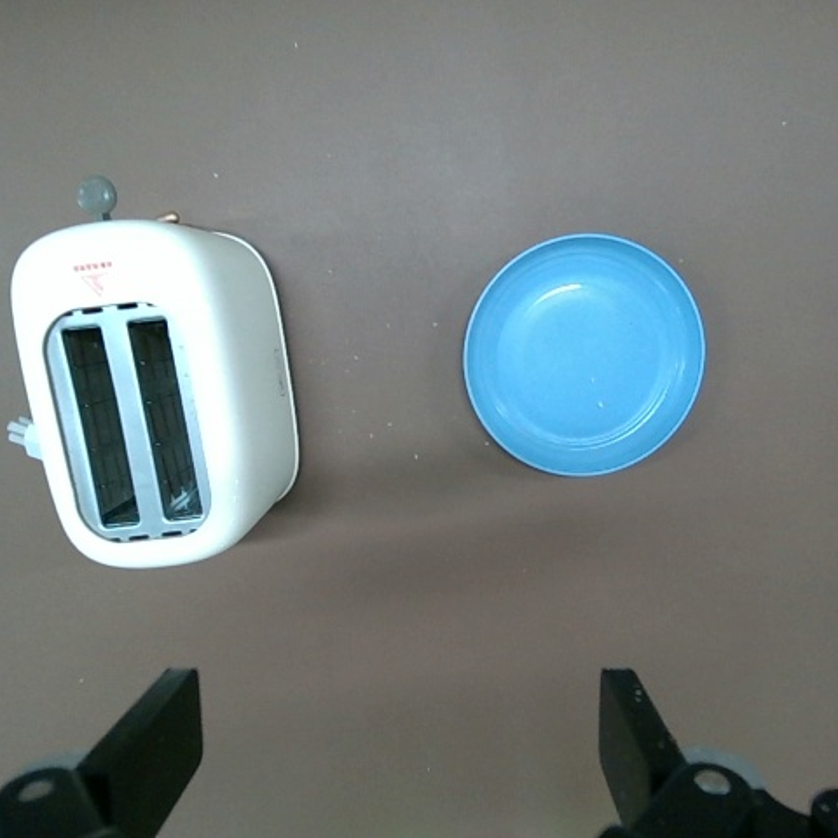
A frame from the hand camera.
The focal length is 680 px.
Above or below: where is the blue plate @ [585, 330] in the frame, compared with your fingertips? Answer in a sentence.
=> In the frame, the blue plate @ [585, 330] is above the fingertips.
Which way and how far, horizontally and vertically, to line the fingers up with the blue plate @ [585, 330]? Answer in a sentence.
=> The gripper is lined up with the blue plate once it moves 127 mm to the right and 106 mm up.
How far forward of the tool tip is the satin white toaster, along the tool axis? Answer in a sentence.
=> The gripper's remaining advance to be level with the satin white toaster is 288 mm.
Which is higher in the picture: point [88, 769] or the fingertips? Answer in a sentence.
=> The fingertips are higher in the picture.
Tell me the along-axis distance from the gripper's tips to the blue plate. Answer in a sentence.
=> The blue plate lies ahead of the gripper tips, along the gripper axis, by 413 mm.
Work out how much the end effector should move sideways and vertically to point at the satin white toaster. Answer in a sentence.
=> Pointing the fingers straight at the satin white toaster calls for a shift of 178 mm to the left and 37 mm up.
